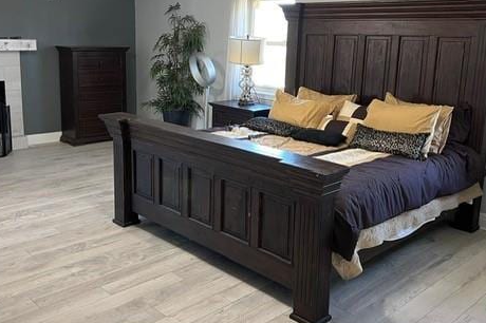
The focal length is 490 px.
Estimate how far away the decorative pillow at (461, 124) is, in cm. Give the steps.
Edges: (464, 104), (457, 143)
Actual size ≈ 32.4 cm
Size in the image = √((464 − 457)² + (143 − 104)²) = 40 px
Depth = focal length × actual size / size in the image = 490 × 32.4 / 40 = 396.9 cm
